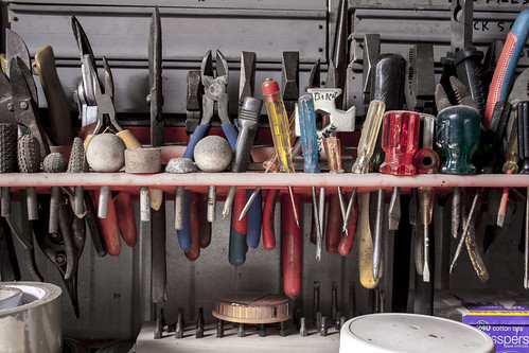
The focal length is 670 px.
Prompt: How far does the blue handle grip at 188,193 extend at its longest? [centimeters] Digits only.
Response: 10.6

Prompt: How far does the blue-handled pliers at 205,126 extend at its longest? [centimeters] Digits only.
Response: 17.4

Prompt: How far does the hanging tool at 157,142 extend at its longest? [centimeters] Digits only.
Response: 25.8

Prompt: How far does the screwdriver at 426,192 extend at its longest? [centimeters] Digits only.
Response: 13.4

